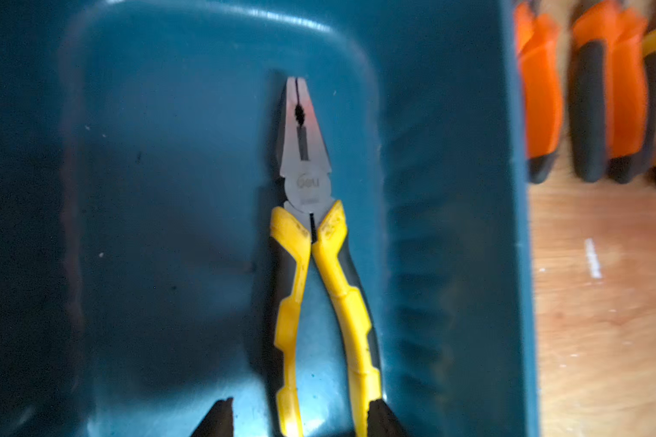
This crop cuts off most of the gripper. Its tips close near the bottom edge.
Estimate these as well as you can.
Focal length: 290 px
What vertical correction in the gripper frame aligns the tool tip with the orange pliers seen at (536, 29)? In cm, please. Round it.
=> The gripper should go 12 cm up.
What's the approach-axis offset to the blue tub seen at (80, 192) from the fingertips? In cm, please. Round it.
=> 5 cm in the pointing direction.
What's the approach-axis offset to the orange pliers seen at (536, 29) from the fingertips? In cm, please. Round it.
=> 14 cm in the pointing direction.
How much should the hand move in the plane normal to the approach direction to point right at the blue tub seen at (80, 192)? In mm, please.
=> It's 82 mm left and 57 mm up in the gripper's frame.
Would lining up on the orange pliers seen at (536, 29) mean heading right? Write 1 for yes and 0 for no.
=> 1
